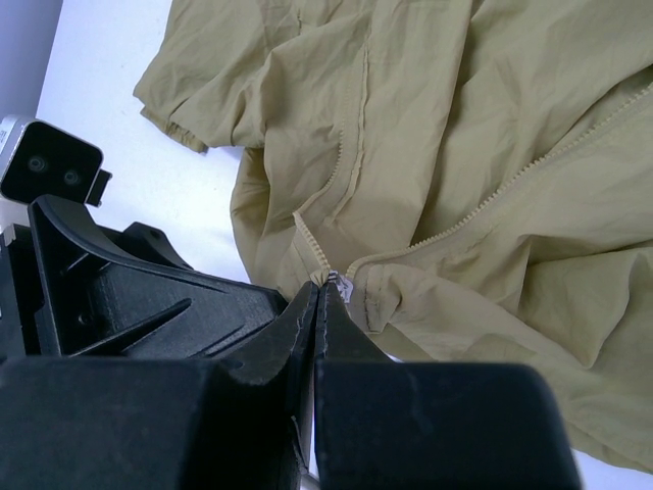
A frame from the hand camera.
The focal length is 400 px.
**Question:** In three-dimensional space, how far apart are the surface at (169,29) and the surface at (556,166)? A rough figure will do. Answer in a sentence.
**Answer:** A straight line from the surface at (169,29) to the surface at (556,166) would be 36 cm long.

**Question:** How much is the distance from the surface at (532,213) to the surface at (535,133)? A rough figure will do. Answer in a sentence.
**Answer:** The estimated distance from the surface at (535,133) to the surface at (532,213) is 5 cm.

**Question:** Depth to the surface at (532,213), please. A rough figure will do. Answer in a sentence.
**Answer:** The depth of the surface at (532,213) is 22 cm.

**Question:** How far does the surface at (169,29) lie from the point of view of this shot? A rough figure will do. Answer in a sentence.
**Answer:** In this image, the depth of the surface at (169,29) is roughly 38 cm.

